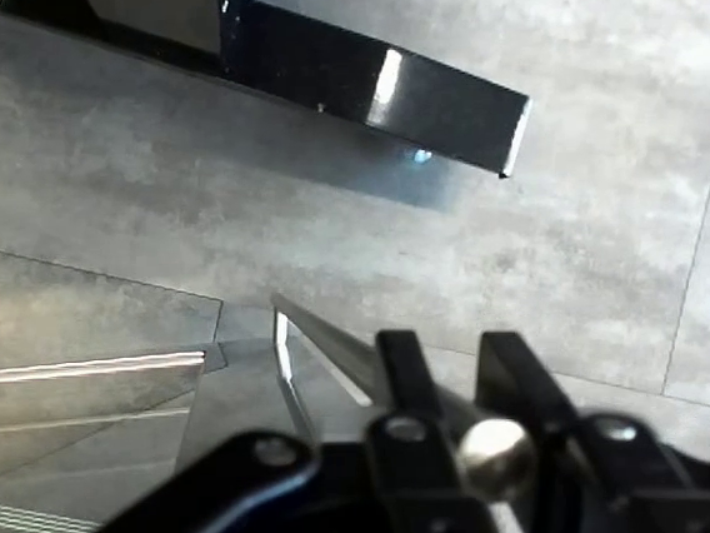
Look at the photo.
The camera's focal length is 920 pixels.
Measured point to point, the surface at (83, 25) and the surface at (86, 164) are 0.187 metres apart.
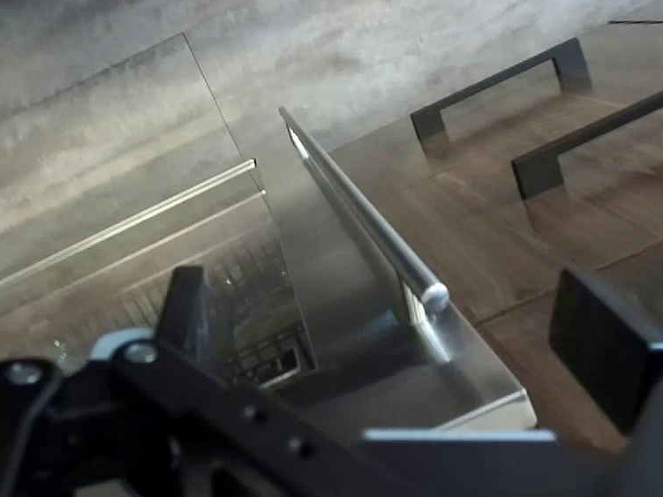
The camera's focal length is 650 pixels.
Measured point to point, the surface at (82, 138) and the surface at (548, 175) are 0.715 metres apart.
